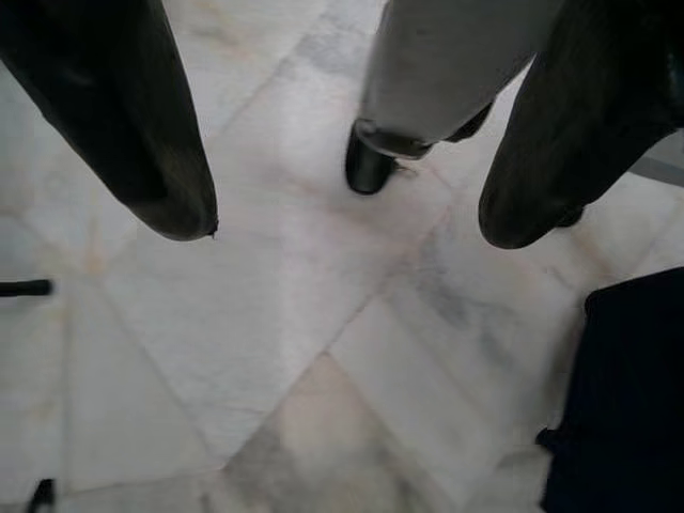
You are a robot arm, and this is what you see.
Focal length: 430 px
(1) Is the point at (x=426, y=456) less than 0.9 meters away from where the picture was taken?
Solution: yes
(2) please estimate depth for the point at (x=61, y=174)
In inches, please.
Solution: 24.5 inches.
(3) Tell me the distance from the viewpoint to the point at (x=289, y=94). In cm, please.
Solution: 61.7 centimeters from the camera.
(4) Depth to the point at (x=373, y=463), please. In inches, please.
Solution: 25.0 inches from the camera.
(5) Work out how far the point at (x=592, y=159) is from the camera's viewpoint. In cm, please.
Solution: 6.6 centimeters from the camera.
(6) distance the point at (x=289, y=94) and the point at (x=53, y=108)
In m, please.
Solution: I get 0.598 meters.
